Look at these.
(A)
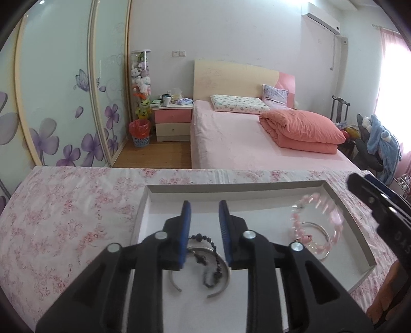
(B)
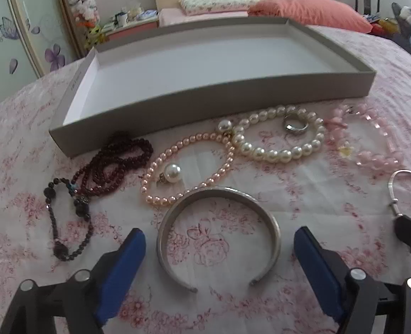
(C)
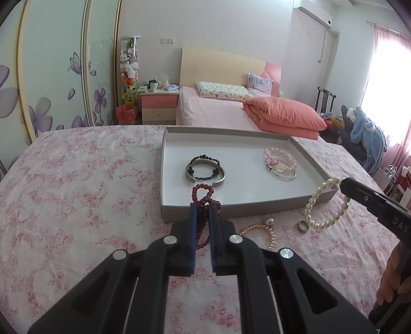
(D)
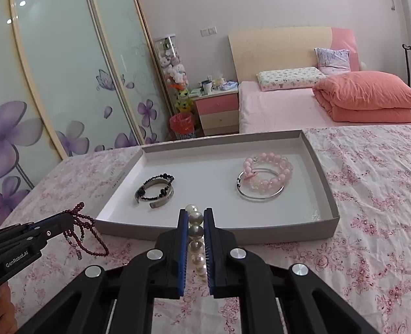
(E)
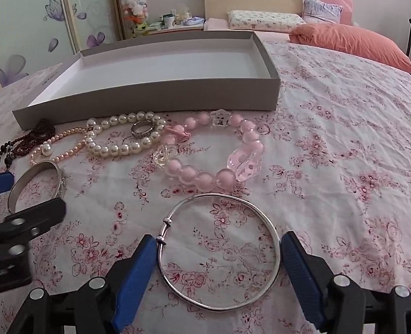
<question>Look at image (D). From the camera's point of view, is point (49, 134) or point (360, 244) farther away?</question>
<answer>Of point (360, 244) and point (49, 134), the one with the larger depth is point (49, 134).</answer>
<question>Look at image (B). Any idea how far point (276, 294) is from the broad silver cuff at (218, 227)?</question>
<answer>Point (276, 294) and the broad silver cuff at (218, 227) sit about 2.0 inches from each other.</answer>
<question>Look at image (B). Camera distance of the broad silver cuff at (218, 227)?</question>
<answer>The camera's distance to the broad silver cuff at (218, 227) comes out to 4.8 inches.</answer>
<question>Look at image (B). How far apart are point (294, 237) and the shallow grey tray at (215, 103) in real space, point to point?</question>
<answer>The direct distance between point (294, 237) and the shallow grey tray at (215, 103) works out to 4.5 inches.</answer>
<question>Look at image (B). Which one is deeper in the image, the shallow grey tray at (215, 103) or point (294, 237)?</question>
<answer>Looking at point (294, 237) and the shallow grey tray at (215, 103), the one further back is the shallow grey tray at (215, 103).</answer>
